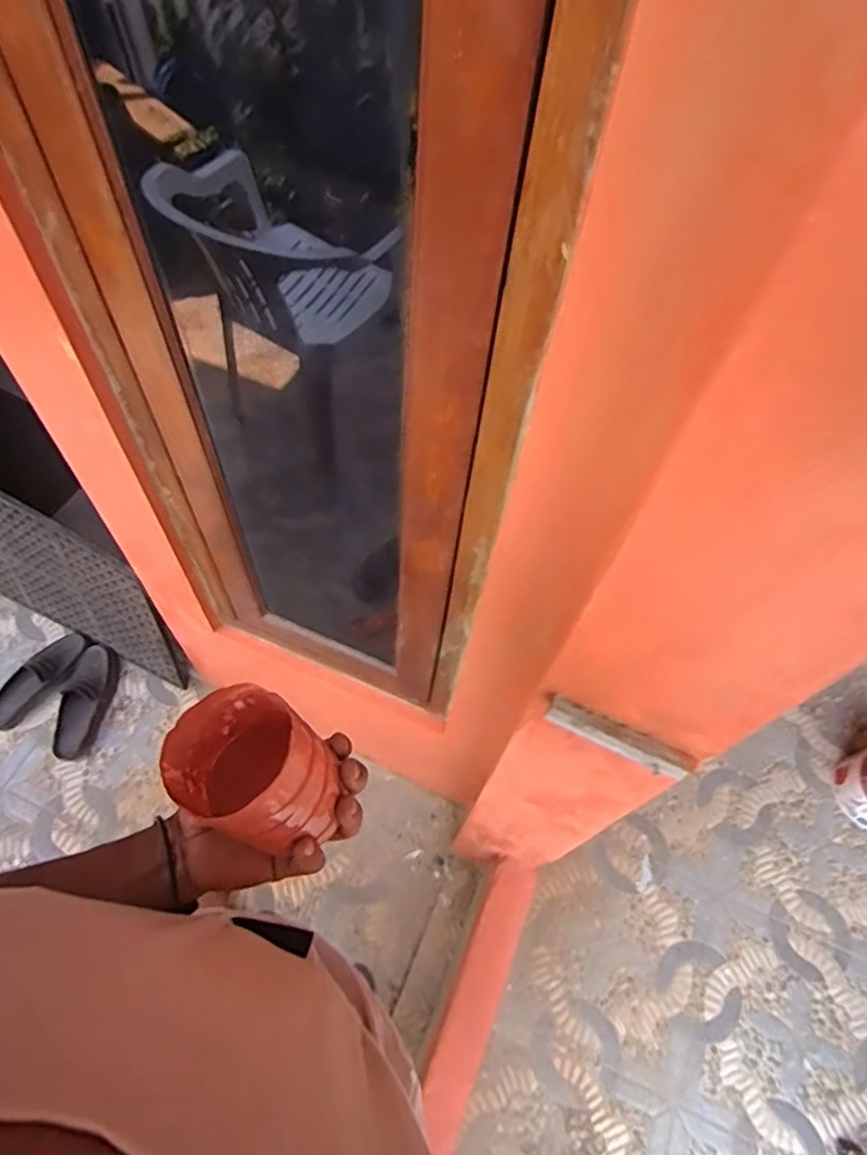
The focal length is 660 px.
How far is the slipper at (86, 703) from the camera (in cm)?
155.5
